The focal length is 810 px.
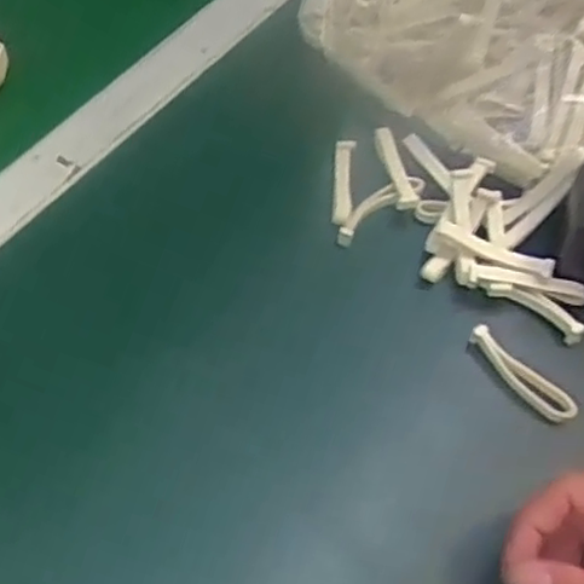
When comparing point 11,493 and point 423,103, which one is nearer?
point 423,103

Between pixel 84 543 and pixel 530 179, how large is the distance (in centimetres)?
40.4

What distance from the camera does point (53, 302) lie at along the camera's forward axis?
1.732 feet

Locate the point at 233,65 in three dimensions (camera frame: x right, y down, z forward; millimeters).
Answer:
(-40, -145, 555)

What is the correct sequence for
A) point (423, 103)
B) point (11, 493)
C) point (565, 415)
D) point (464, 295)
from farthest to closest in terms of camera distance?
point (11, 493) > point (423, 103) > point (464, 295) > point (565, 415)

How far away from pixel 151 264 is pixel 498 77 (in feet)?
0.779

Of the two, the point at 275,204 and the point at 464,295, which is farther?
the point at 275,204

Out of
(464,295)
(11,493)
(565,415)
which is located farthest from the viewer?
(11,493)

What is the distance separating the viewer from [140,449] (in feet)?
1.944

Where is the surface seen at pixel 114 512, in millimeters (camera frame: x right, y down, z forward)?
(-138, 170, 599)

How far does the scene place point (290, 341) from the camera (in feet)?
1.931

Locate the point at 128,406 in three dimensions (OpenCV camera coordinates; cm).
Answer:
(-12.0, 8.4, 57.8)

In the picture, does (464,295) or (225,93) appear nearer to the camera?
(464,295)

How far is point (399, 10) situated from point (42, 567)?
46.6 centimetres

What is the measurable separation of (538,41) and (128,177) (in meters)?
0.252

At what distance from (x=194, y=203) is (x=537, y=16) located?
0.229 m

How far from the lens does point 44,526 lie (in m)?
0.585

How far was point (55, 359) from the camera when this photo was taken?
1.799ft

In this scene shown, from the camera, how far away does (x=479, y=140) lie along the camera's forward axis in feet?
1.646

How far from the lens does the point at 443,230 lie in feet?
1.522

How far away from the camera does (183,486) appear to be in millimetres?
608

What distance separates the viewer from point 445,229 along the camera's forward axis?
0.463 m

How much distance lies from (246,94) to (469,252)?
0.597 feet
